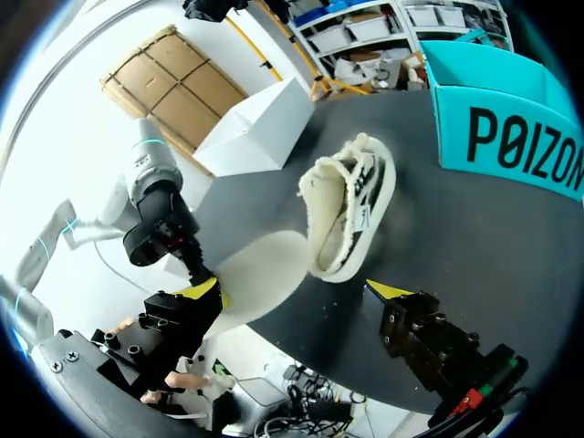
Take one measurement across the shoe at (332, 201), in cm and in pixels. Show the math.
Actual size: about 12.7 cm
Edges: (299, 187), (379, 222)
Size in the image = sqrt((379 - 299)^2 + (222 - 187)^2) = 87 px
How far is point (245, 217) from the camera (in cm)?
48.3
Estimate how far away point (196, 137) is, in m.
1.26
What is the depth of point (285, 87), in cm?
47.3
